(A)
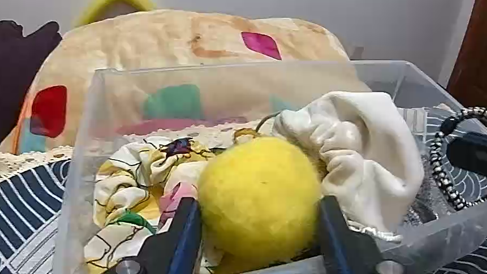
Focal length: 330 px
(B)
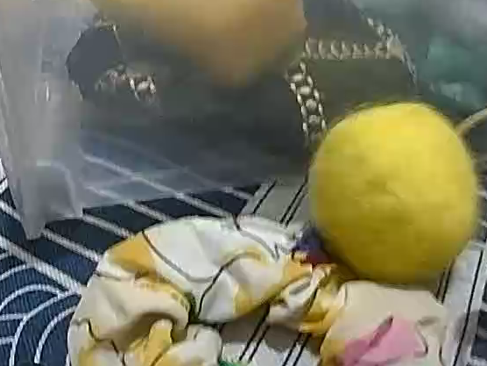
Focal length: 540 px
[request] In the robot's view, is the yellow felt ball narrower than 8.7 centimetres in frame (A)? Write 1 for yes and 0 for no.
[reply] 1
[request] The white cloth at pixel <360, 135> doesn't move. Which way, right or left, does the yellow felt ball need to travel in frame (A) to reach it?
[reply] Right
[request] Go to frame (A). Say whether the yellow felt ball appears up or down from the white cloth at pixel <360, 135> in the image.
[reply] Down
